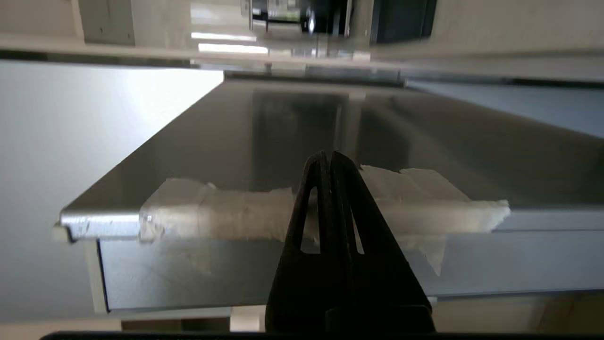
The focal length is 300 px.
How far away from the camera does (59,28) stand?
110.9 cm

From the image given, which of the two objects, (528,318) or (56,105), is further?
(528,318)

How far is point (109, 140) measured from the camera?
0.656 meters

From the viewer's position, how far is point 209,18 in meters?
1.183

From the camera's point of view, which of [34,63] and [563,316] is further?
[563,316]

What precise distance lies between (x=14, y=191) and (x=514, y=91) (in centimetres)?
120.2

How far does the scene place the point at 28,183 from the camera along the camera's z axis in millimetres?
677

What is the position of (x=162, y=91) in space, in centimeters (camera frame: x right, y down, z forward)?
(-29.4, -16.5, 63.1)

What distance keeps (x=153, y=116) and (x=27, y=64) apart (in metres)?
0.251

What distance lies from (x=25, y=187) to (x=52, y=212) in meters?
0.076

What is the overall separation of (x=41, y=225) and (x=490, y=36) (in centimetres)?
95.8

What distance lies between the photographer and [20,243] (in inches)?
28.54

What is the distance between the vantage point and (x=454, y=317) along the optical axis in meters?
1.032

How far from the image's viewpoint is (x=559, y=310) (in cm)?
108.5

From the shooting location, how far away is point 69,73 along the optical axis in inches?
23.91

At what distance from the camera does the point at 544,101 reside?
758 millimetres

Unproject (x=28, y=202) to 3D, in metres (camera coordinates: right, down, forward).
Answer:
(-0.631, 0.074, 0.693)

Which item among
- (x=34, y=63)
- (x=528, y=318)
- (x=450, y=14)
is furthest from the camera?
(x=528, y=318)

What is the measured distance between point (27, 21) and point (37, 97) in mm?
761

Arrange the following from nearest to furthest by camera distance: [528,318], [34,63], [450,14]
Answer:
[450,14]
[34,63]
[528,318]

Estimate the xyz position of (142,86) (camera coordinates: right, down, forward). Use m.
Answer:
(-0.332, -0.173, 0.625)

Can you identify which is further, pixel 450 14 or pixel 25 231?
pixel 25 231

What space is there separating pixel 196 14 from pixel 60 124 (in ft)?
2.447
